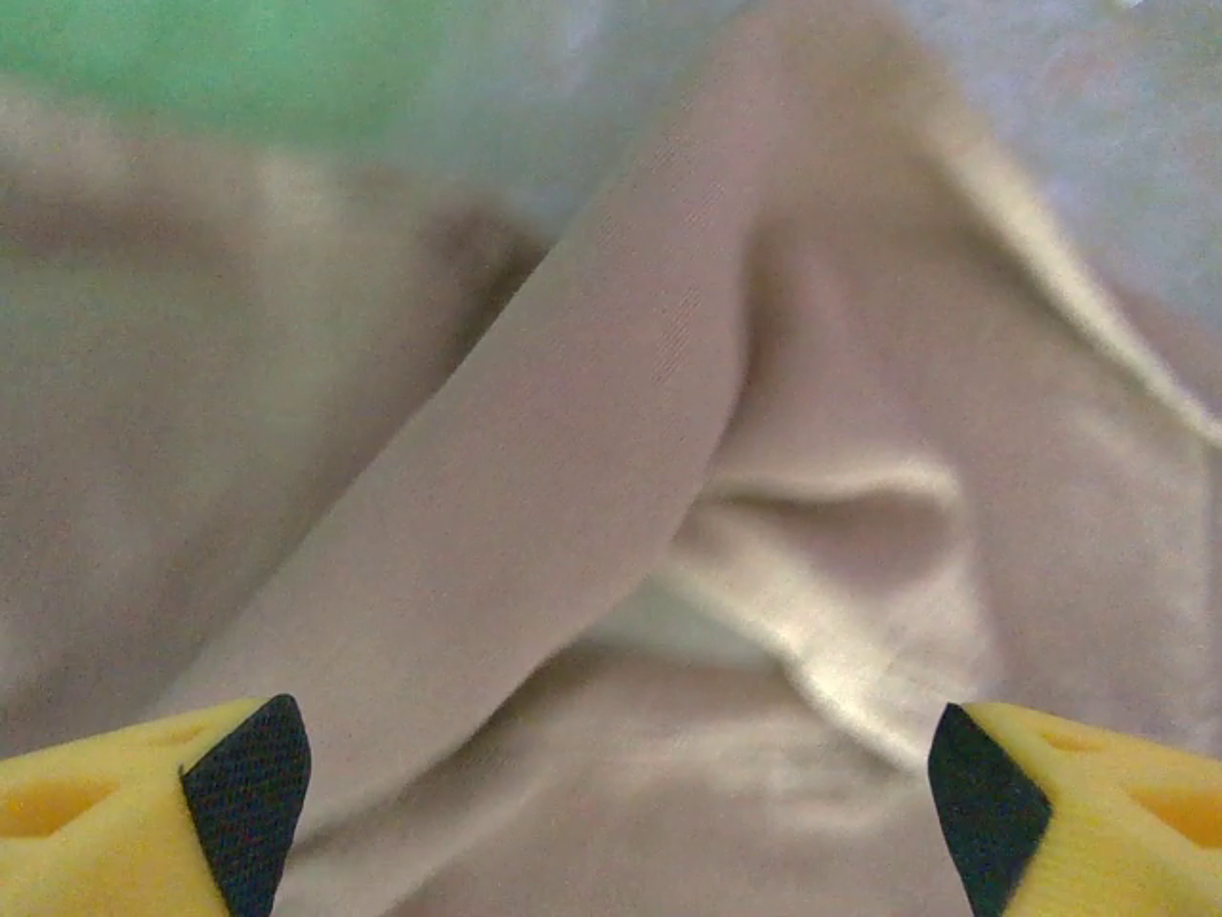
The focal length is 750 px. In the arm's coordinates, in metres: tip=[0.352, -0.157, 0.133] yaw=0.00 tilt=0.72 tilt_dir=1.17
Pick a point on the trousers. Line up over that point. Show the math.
Trousers: at (631, 478)
Spot straight below the gripper: (500, 631)
Error right in the picture ~ 0.031 m
Error up in the picture ~ 0.037 m
Picture right, in the arm's axes = (cos(yaw), sin(yaw)) = (cos(0.00), sin(0.00)) = (1.000, 0.000)
Picture up, in the arm's axes = (-sin(yaw), cos(yaw)) = (0.000, 1.000)
Move = error right * picture right + error up * picture up = 0.031 * (1.000, 0.000) + 0.037 * (0.000, 1.000) = (0.031, 0.037) m
Target = tip + move = (0.352, -0.157) + (0.031, 0.037) = (0.383, -0.120) m
Distance to move = sqrt(0.031**2 + 0.037**2) = 0.048 m
Already lined up (within 0.02 m)? 0.048 >= 0.02, so no
